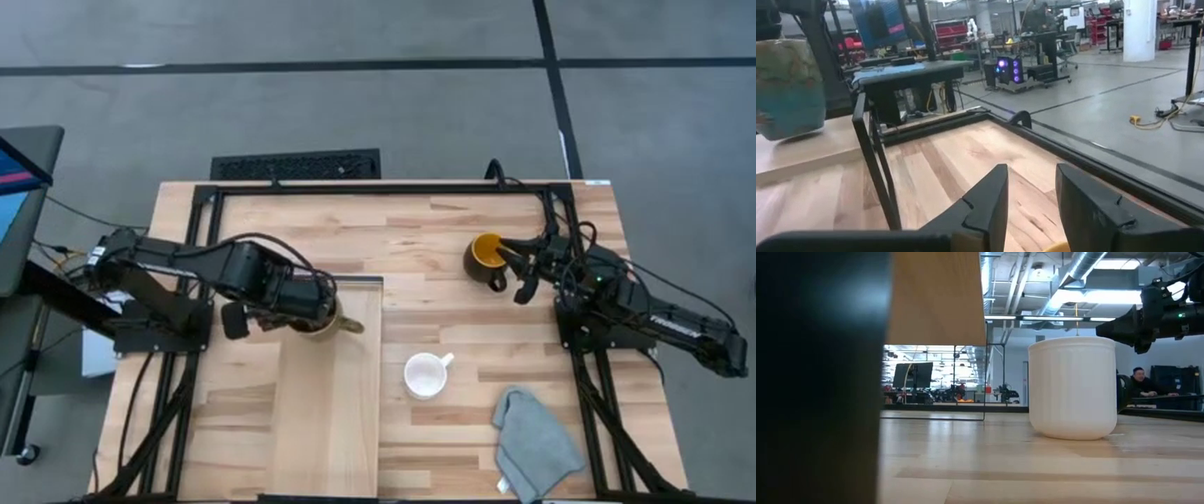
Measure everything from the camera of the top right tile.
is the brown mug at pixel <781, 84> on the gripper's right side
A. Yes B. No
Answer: B.
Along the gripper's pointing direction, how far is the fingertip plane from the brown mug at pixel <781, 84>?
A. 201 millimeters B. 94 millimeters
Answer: A.
